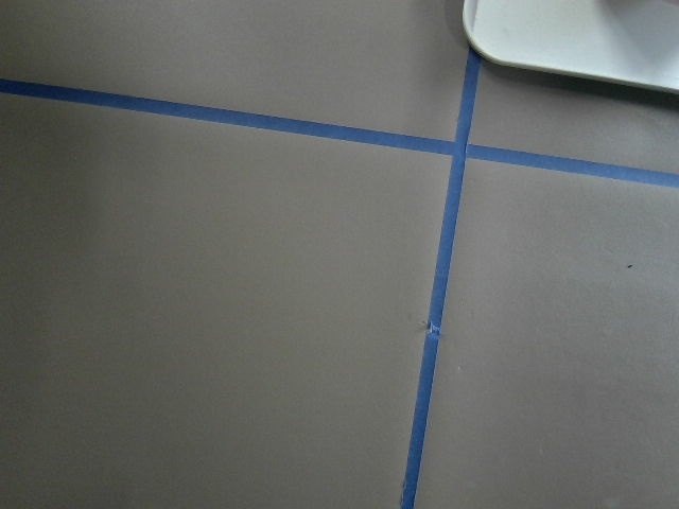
the surface at (55,271) / the surface at (278,50) distance: 23 cm
range to the surface at (55,271): 36 cm
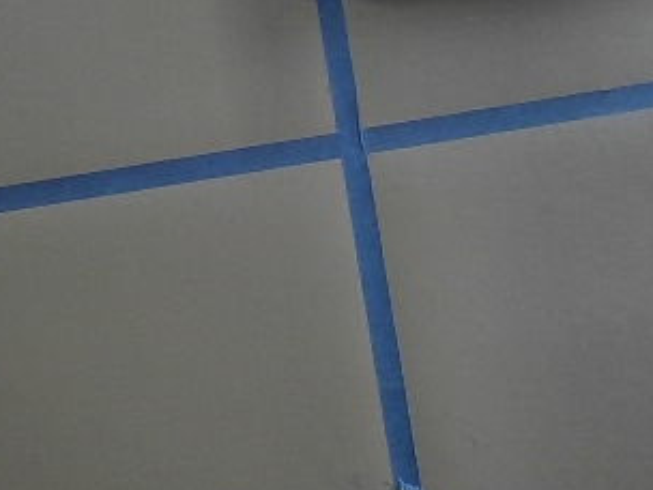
the surface at (497,153) / the surface at (419,50) distance: 5 cm
range to the surface at (557,471): 38 cm
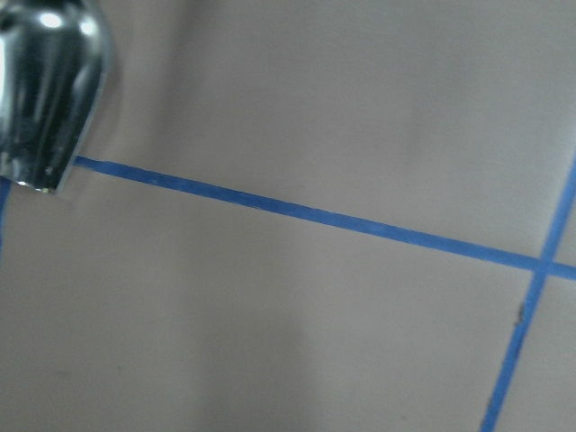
the surface at (441,387) / the surface at (329,321) distance: 10 cm
range to the surface at (238,140): 30 cm
